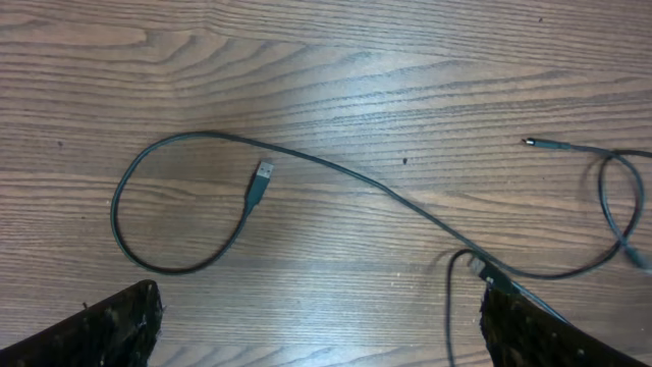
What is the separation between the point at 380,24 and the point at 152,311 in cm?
27.5

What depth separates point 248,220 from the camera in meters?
0.302

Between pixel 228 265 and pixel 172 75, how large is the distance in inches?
6.83

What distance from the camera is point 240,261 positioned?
30.7 centimetres

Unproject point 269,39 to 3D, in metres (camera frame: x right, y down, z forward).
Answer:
(-0.049, -0.122, 0.278)

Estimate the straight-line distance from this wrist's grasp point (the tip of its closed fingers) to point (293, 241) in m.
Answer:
0.217

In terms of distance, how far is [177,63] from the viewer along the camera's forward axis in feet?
0.900

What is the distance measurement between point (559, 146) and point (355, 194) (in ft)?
0.668

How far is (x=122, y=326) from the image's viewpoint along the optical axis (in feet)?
0.253

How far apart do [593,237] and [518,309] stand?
13.56 inches

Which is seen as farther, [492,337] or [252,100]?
[252,100]

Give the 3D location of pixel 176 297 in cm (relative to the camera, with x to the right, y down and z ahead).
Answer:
(-14.1, 10.6, 30.8)

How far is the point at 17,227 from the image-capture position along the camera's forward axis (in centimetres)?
28.5

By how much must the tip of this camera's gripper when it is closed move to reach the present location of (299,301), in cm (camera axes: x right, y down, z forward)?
(-2.6, 7.9, 22.4)

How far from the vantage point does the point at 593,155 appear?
0.322 metres

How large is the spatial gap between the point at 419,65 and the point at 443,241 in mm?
166

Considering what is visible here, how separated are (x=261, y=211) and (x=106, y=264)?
14.8 cm

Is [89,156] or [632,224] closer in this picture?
[89,156]

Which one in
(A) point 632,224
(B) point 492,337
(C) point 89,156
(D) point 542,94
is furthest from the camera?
(A) point 632,224

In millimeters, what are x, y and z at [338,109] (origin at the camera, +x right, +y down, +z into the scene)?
(10, -66, 293)

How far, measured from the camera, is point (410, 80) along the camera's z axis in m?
0.294

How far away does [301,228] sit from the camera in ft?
1.008

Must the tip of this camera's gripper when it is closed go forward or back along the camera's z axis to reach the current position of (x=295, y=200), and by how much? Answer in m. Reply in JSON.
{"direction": "forward", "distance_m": 0.207}

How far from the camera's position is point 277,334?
1.061 feet

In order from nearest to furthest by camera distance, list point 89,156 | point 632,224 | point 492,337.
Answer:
point 492,337 → point 89,156 → point 632,224

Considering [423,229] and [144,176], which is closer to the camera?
[144,176]

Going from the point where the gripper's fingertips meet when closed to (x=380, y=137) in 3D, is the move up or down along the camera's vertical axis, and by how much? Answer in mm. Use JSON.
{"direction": "up", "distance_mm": 76}
